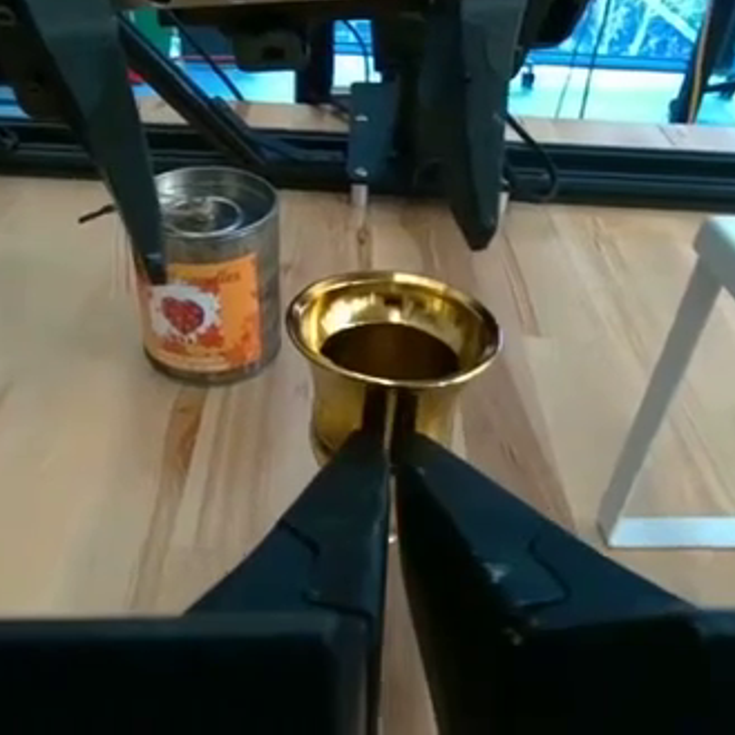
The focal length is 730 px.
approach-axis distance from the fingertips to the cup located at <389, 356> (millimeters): 14
